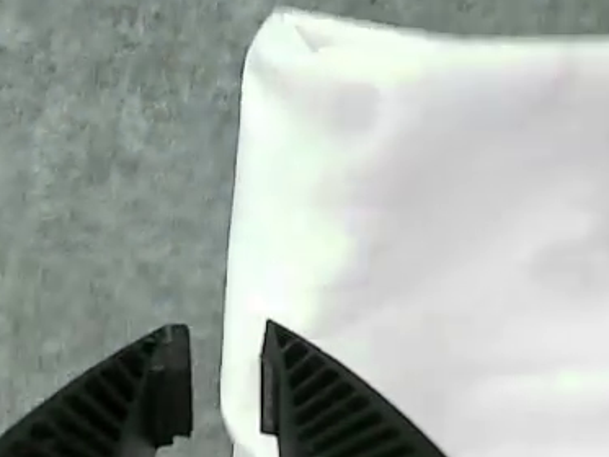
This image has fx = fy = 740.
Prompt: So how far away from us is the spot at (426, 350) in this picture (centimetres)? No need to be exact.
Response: 21

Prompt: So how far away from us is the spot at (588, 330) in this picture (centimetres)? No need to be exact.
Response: 22

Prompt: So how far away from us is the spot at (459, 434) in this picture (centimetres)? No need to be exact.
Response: 22

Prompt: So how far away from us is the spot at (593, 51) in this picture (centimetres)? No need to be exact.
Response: 18

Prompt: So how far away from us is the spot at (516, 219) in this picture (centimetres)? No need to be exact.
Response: 20

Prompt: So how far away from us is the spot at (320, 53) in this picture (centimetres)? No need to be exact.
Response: 18

